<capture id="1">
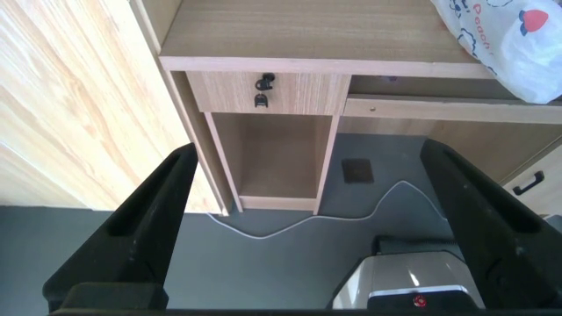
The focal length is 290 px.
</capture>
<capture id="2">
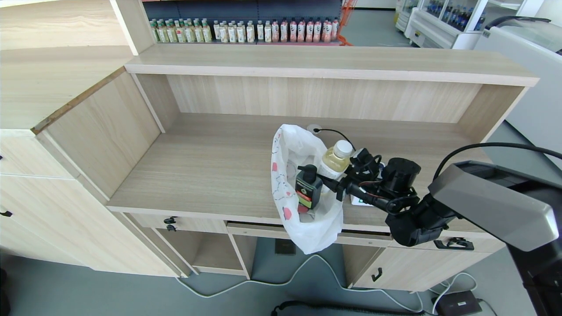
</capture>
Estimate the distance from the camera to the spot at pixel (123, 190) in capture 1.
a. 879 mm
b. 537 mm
a

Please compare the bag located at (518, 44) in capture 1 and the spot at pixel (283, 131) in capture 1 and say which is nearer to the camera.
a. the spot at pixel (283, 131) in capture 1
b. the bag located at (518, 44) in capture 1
b

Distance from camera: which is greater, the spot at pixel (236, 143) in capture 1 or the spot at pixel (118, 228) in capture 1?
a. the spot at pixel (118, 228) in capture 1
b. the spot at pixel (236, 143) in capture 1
b

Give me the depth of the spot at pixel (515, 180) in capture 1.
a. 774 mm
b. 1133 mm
a

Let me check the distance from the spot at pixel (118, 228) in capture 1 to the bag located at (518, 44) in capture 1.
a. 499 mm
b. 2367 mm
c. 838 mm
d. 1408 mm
a

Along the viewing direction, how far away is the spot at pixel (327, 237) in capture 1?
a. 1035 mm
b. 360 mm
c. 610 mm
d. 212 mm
a

